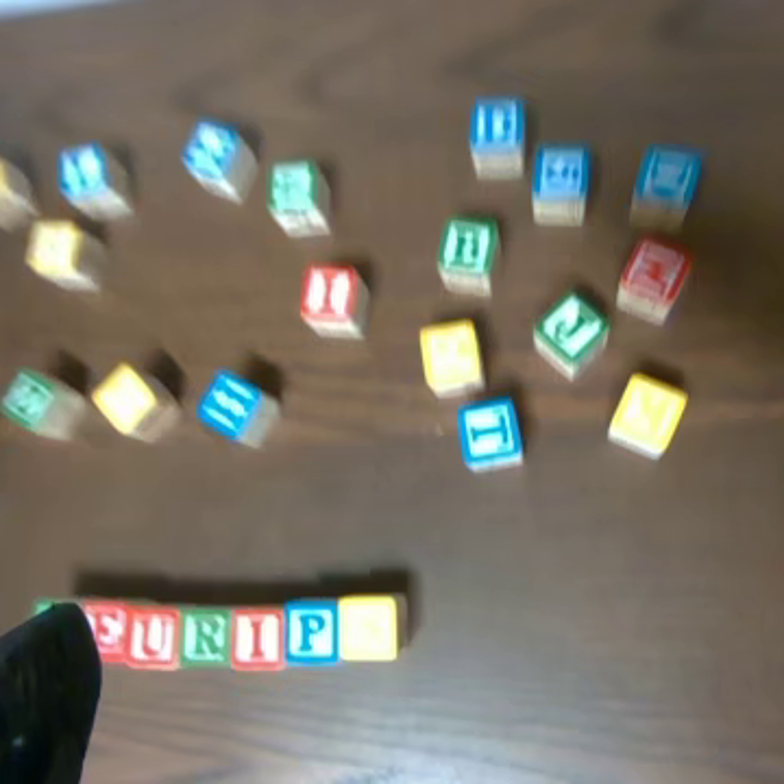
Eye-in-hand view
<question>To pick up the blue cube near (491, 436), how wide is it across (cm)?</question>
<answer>Approx. 3.2 cm.</answer>
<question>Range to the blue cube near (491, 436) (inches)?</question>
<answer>Approx. 14.7 in.</answer>
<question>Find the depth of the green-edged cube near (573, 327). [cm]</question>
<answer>Approx. 38.0 cm.</answer>
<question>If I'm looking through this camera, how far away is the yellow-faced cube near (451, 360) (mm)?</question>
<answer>Approx. 389 mm.</answer>
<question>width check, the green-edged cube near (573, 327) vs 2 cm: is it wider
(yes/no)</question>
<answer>Yes.</answer>
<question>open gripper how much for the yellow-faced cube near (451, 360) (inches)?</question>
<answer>Approx. 1.3 in.</answer>
